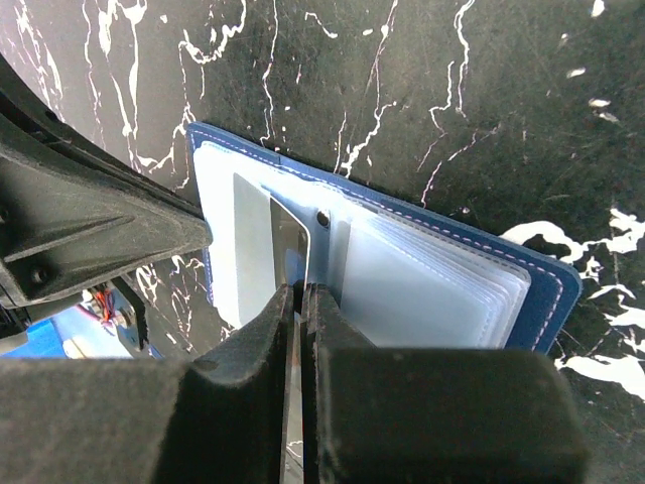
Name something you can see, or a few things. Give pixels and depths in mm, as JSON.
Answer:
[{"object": "credit card", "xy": [286, 242], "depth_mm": 150}]

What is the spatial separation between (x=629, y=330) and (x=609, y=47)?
0.064 meters

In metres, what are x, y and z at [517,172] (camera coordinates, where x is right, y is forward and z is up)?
(0.048, 0.096, 0.018)

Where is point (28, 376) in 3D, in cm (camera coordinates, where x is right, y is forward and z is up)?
(-2.5, 3.3, -1.1)

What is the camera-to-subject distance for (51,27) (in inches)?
9.15

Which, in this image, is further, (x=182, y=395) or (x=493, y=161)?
(x=493, y=161)

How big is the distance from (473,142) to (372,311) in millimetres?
59

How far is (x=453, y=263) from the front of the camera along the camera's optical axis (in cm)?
10.9

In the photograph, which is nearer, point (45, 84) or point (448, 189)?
point (448, 189)

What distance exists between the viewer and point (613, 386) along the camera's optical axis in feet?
0.333

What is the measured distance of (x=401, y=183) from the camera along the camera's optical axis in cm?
11.9

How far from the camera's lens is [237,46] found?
14.1 cm

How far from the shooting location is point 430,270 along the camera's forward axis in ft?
0.361

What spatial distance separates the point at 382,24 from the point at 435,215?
0.175 feet

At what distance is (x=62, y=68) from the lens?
0.799ft

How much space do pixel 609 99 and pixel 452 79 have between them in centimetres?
3.4

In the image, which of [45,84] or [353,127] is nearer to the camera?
[353,127]

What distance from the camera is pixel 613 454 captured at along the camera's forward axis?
4.27 inches
